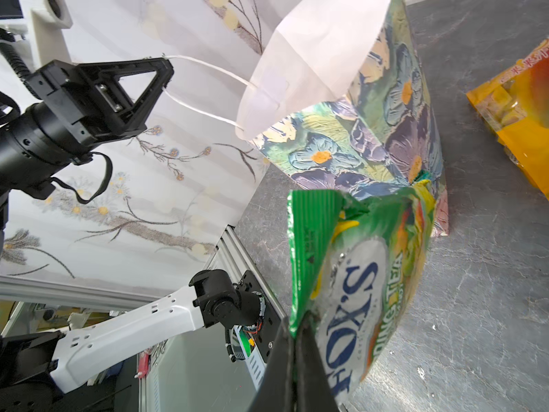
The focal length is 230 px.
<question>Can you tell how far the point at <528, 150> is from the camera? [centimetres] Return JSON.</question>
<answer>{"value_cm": 22.1}</answer>
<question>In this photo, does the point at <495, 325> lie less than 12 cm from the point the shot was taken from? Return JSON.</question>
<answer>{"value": false}</answer>
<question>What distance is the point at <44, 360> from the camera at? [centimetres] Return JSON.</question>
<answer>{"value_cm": 35.2}</answer>
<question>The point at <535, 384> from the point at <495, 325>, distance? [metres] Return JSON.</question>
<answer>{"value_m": 0.050}</answer>
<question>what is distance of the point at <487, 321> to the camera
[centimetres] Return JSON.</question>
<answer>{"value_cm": 24.6}</answer>
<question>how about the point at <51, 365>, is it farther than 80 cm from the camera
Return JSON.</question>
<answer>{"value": false}</answer>
